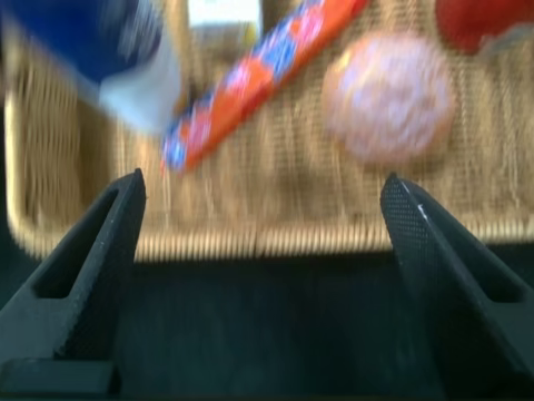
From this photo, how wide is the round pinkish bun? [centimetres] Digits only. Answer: 6.8
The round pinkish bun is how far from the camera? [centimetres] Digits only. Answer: 18.3
